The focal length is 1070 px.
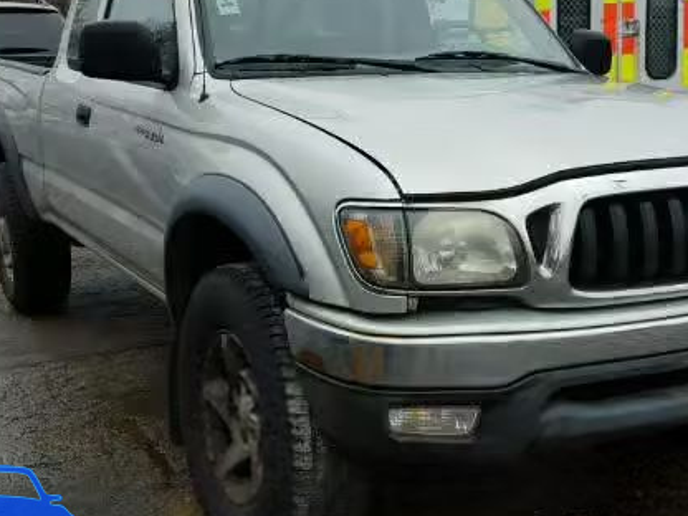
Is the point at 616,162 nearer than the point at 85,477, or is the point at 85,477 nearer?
the point at 616,162

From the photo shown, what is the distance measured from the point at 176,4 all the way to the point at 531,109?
1374 millimetres

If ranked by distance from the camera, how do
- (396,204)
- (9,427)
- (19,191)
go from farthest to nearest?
1. (19,191)
2. (9,427)
3. (396,204)

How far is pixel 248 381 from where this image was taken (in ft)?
9.30

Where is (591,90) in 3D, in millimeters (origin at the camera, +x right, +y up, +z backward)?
(796, 540, -3376)

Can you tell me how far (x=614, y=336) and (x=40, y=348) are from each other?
11.8 ft

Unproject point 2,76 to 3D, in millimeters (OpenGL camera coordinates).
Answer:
(-1747, 929, -5527)

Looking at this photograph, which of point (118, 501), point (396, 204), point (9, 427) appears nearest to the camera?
point (396, 204)

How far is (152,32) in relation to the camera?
3.82m

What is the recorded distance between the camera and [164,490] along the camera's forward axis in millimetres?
3591

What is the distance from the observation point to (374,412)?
2395 mm

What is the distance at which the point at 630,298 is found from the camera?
8.13 ft

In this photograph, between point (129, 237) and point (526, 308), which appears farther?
point (129, 237)

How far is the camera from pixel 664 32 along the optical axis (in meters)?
9.63

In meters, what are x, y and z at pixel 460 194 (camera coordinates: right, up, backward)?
(0.27, 0.15, -2.42)

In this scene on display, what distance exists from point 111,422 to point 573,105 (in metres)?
2.27

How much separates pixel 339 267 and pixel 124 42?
1.33 m

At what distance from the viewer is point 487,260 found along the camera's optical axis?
2.41 meters

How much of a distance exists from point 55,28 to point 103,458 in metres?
6.85

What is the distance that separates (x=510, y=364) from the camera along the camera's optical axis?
2345 mm

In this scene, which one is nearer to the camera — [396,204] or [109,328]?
[396,204]

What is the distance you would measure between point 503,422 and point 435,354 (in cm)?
22

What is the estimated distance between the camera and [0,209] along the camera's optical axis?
223 inches
